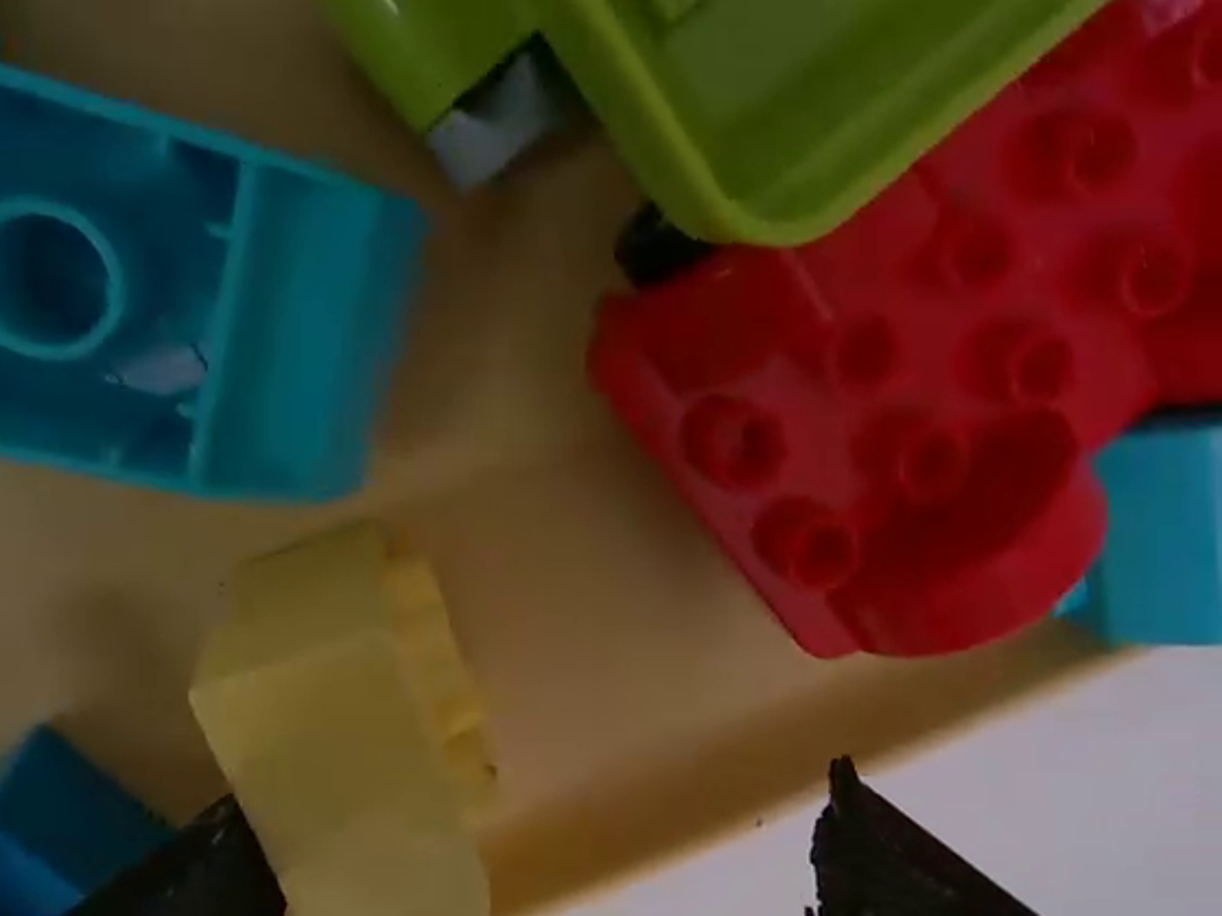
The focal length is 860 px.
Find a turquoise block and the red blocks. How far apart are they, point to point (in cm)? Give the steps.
Turquoise block: pixel (296, 318), depth ≈ 8.1 cm
Red blocks: pixel (761, 405), depth ≈ 8.9 cm
Offset in the image plane ≈ 4.7 cm
Depth offset = 8.9 − 8.1 = 0.8 cm
Total distance = √(offset in the image plane² + depth offset²) = √(4.7² + 0.8²) = 4.8 cm
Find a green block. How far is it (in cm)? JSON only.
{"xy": [809, 112], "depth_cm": 7.0}
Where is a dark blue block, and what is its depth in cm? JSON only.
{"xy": [44, 831], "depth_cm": 9.7}
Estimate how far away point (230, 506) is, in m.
0.104
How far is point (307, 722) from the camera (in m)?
0.081
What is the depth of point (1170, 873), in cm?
16.5
